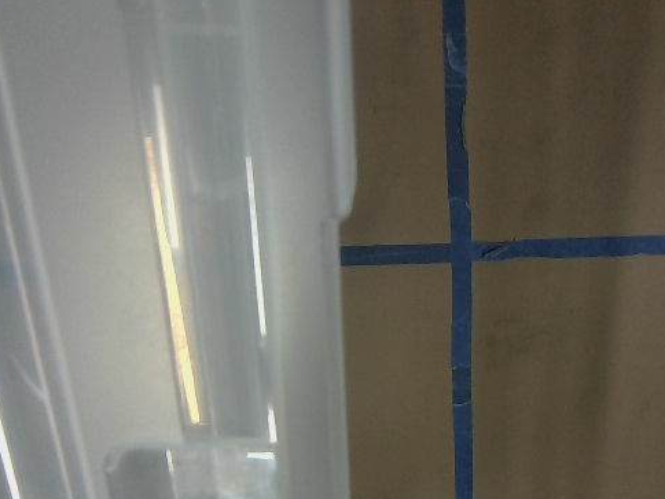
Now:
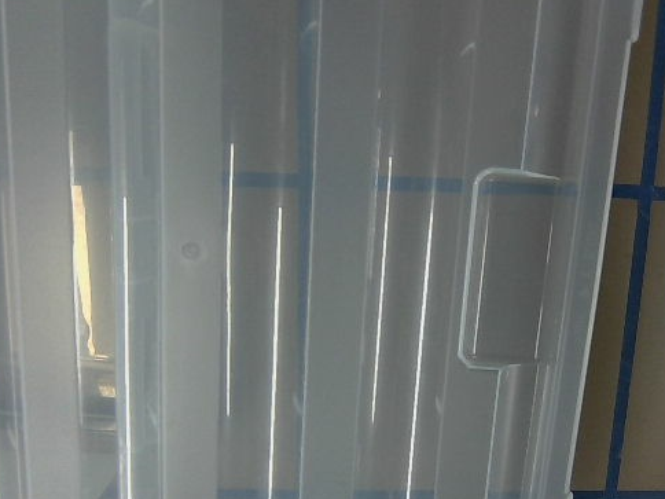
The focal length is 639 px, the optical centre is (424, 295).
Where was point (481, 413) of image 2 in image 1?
out of view
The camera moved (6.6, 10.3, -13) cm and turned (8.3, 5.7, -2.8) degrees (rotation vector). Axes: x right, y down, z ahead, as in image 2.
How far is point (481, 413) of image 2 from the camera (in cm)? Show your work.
Same point in image 1: out of view, so can't triangulate
Depth by eye ~ 48.8 cm
